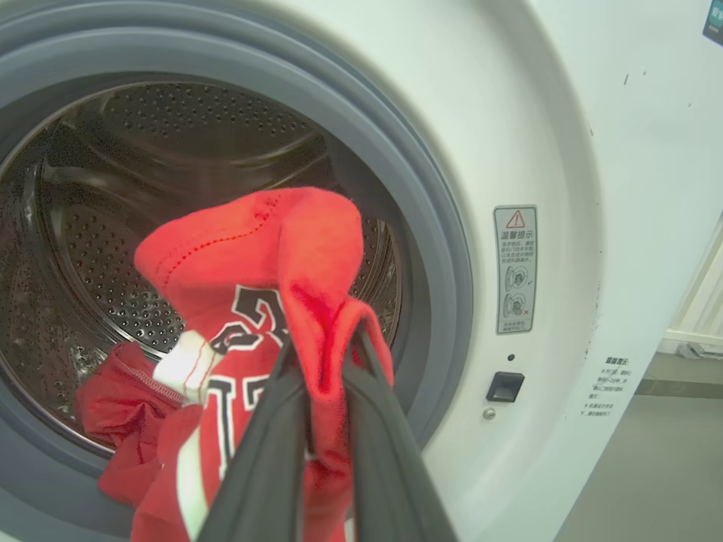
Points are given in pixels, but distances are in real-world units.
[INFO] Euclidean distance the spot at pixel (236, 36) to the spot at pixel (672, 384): 77.3 inches.
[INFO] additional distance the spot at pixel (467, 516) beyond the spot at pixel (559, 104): 3.1 inches.
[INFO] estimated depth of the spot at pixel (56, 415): 10.1 inches.
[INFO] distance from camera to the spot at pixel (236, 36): 6.0 inches.
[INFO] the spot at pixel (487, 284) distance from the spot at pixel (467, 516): 7.1 inches.
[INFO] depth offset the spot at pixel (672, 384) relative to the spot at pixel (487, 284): 51.0 inches.
